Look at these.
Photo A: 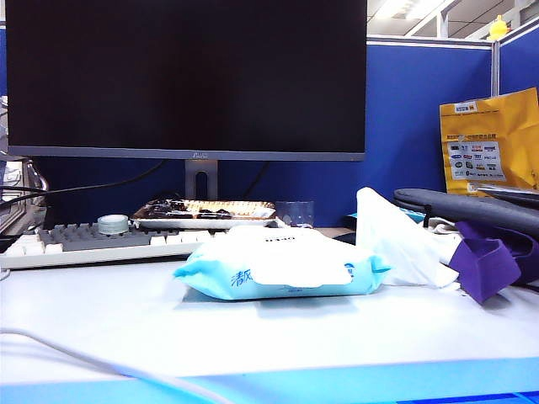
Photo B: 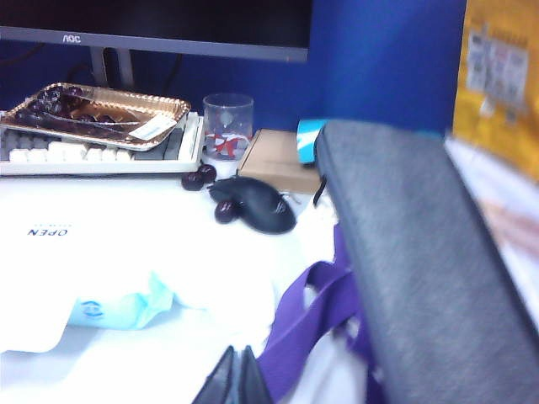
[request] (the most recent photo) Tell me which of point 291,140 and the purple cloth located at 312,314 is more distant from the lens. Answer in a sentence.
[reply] It would be point 291,140.
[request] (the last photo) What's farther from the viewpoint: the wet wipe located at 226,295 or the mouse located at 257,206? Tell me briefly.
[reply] The mouse, I'd say.
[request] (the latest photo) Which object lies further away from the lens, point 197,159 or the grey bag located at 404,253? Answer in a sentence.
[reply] I'd go with point 197,159.
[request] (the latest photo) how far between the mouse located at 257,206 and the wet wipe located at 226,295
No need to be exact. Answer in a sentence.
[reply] It's about 13 cm.
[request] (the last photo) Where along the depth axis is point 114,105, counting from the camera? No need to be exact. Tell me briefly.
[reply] Estimated at 59 cm.
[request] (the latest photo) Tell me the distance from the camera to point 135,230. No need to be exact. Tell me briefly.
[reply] About 44 cm from the camera.
